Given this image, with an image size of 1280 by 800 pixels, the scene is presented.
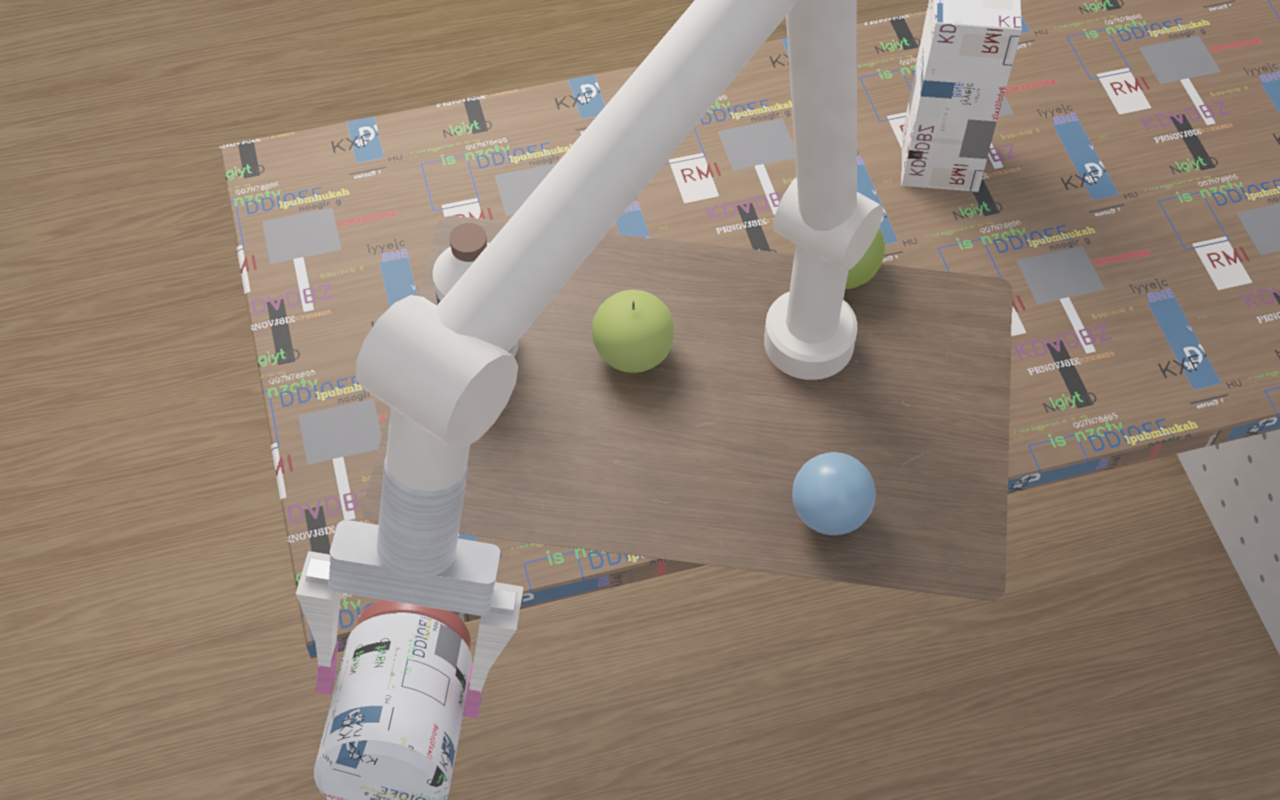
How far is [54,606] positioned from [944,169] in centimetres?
134.7

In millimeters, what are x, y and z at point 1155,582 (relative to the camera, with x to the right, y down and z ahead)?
(693, 245, 2264)

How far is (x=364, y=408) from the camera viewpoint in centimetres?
144.6

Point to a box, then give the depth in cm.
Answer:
(958, 91), 147.2 cm

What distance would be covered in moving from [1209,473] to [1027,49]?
0.850 metres

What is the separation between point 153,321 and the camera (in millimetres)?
2488

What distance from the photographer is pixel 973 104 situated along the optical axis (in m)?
1.484

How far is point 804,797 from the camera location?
2.099m

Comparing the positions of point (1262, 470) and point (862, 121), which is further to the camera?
point (1262, 470)

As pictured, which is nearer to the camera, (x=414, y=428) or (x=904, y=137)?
(x=414, y=428)

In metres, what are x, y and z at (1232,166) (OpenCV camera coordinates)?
(0.562, -0.222, 1.600)

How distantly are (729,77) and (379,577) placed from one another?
36.1 cm

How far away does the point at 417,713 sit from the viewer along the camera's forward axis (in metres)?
1.070

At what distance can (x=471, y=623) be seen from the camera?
7.301 ft

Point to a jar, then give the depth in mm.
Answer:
[396, 706], 1068 mm

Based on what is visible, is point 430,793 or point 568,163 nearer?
point 568,163

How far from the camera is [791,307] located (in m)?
1.422

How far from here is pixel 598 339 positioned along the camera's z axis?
1.432 metres

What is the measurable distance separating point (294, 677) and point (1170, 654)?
1143 mm
